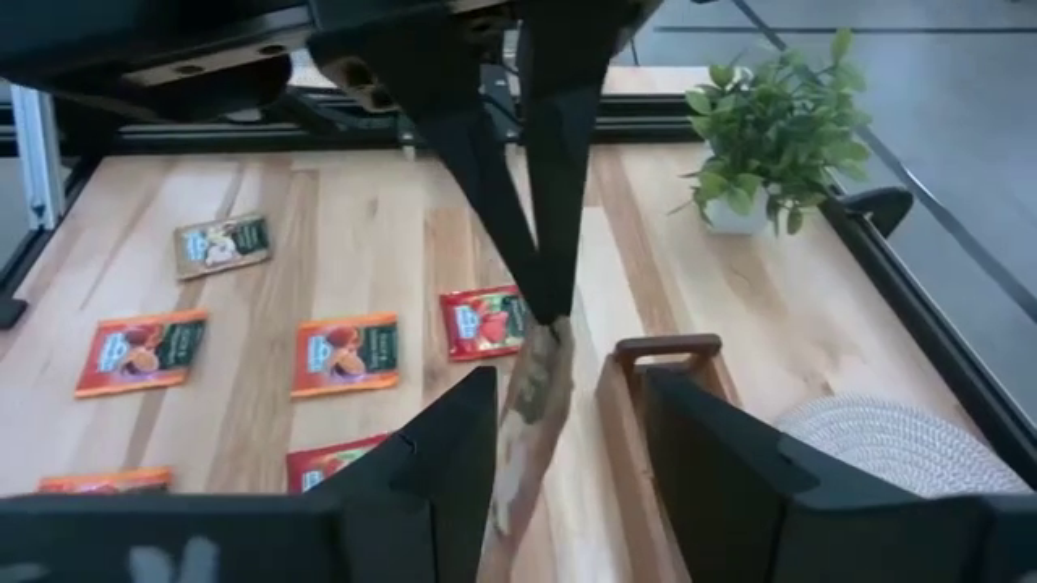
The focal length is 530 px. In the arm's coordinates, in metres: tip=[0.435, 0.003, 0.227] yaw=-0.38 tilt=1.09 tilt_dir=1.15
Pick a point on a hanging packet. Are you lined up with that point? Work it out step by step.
Hanging packet: pixel (532, 412)
Where the gripper would land, going straight down: (556, 435)
Error right in the picture ~ -0.005 m
Error up in the picture ~ 0.005 m
Picture right, in the arm's axes = (cos(yaw), sin(yaw)) = (cos(-0.38), sin(-0.38)) = (0.929, -0.371)
Picture up, in the arm's axes = (-sin(yaw), cos(yaw)) = (0.371, 0.929)
Move = error right * picture right + error up * picture up = -0.005 * (0.929, -0.371) + 0.005 * (0.371, 0.929) = (-0.003, 0.007) m
Target = tip + move = (0.435, 0.003) + (-0.003, 0.007) = (0.432, 0.010) m
Distance to move = sqrt((-0.003)**2 + 0.007**2) = 0.008 m
Lined up (within 0.02 m)? 0.008 < 0.02, so yes
